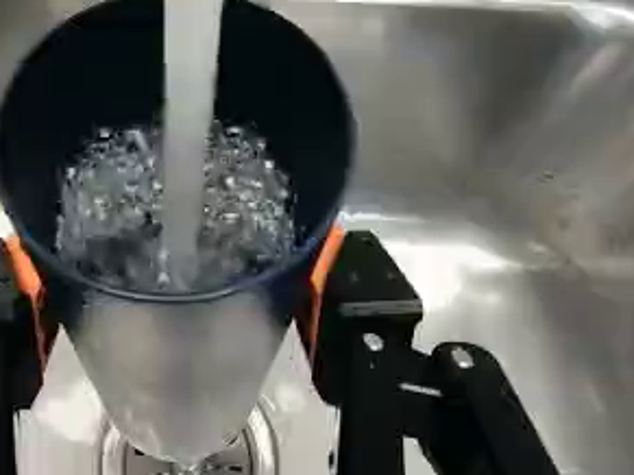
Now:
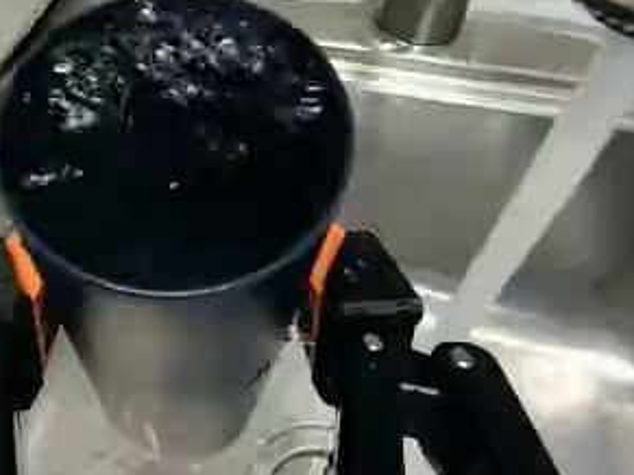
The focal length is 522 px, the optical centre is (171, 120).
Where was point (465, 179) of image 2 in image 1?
hidden
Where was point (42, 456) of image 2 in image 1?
out of view
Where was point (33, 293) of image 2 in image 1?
on the gripper
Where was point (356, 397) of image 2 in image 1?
on the gripper
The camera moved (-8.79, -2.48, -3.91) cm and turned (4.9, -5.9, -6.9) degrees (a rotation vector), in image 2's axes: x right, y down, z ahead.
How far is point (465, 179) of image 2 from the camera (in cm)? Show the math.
Match in image 1: hidden, so can't triangulate
Depth ≈ 36.3 cm
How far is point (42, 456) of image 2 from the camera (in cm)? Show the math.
Match in image 1: out of view, so can't triangulate
Depth ≈ 37.1 cm
